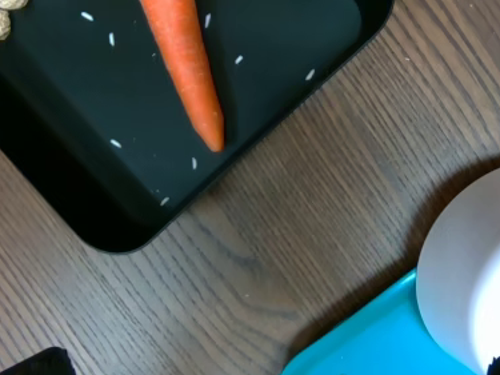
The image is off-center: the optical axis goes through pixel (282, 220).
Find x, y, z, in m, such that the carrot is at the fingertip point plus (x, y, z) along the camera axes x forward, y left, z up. (0.115, 0.045, 0.108)
